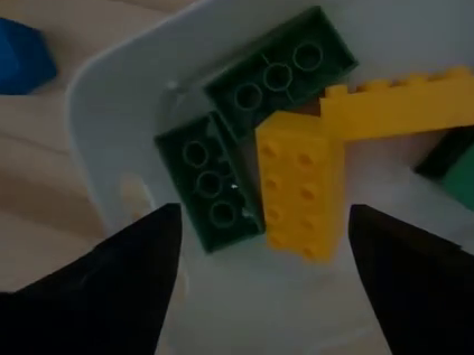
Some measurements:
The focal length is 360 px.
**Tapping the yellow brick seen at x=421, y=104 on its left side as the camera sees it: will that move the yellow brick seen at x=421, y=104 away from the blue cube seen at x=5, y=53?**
Yes

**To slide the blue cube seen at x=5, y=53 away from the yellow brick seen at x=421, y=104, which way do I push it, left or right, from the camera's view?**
Left

